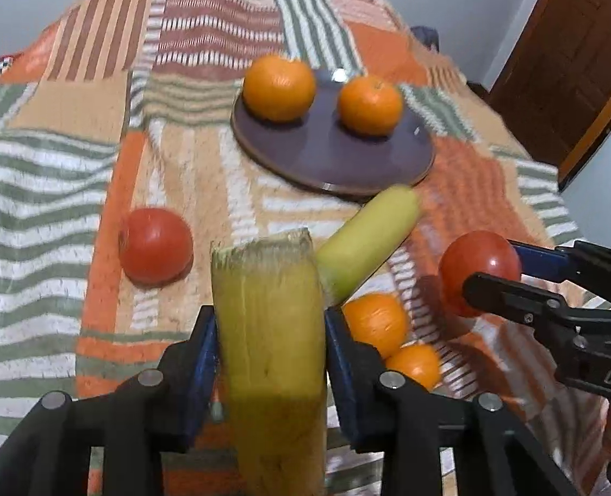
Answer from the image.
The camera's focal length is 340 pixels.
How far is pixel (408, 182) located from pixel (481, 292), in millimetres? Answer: 138
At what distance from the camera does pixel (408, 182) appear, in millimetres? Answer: 261
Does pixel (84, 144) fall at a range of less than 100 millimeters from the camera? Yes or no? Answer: no
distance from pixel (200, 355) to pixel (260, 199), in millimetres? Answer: 151
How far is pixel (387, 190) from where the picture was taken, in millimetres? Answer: 230
